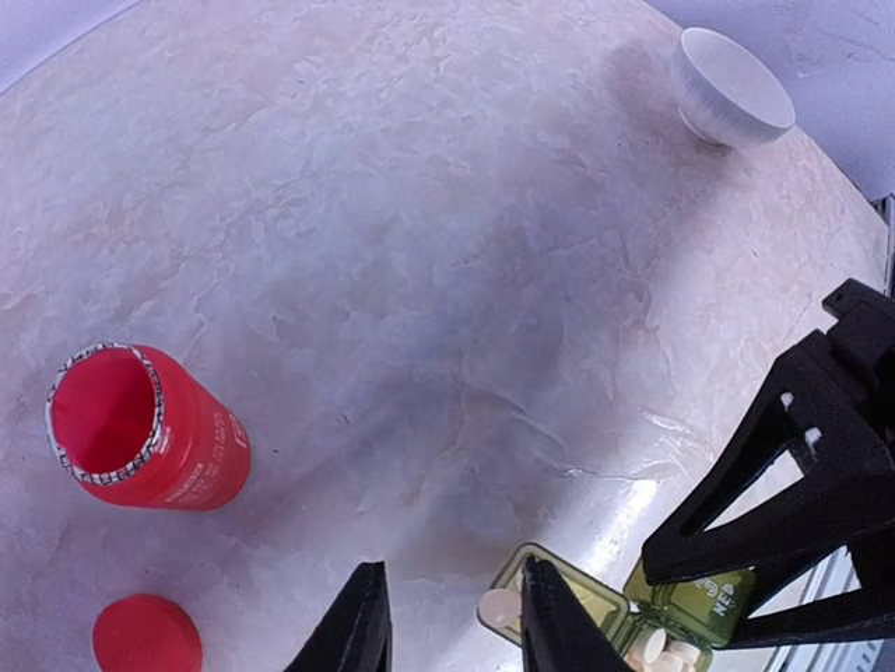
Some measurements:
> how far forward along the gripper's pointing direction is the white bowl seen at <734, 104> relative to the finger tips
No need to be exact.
Still 11 in.
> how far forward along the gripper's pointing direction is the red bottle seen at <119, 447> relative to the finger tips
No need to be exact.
Still 2 in.
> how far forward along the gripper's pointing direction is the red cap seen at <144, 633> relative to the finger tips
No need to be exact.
Still 1 in.
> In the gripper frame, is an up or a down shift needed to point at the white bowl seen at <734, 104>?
Move up.
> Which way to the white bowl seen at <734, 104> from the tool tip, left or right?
It's right for the white bowl seen at <734, 104>.
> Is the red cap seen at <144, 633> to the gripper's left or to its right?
Confirmed: left.
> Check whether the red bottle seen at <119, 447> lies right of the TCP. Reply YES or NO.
NO
